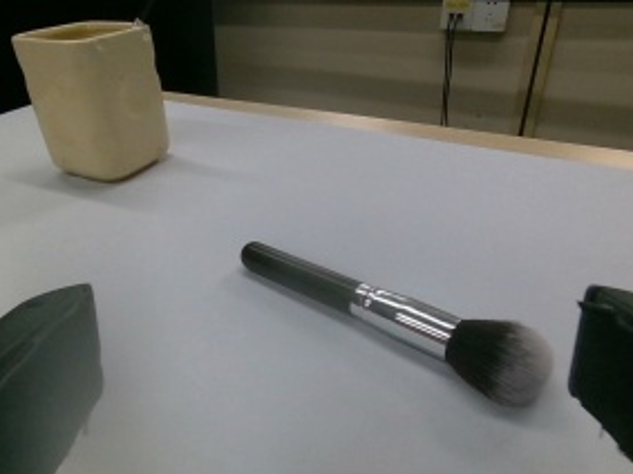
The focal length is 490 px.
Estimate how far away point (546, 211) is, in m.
0.321
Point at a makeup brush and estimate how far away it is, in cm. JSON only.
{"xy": [497, 352], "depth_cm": 18.7}
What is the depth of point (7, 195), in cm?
38.6
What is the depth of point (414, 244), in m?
0.295
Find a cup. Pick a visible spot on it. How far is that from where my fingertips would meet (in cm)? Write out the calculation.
Where the fingertips would meet: pixel (328, 296), depth ≈ 11.2 cm
Cup: pixel (88, 61), depth ≈ 33.8 cm
Forward = object depth − fingertip depth = 33.8 − 11.2 = 22.6 cm
Right of the fingertips ≈ -15.0 cm
Down from the fingertips ≈ -15.1 cm
Distance = √(forward² + right² + down²) = √(22.6² + (-15.0)² + (-15.1)²) = 31.0 cm
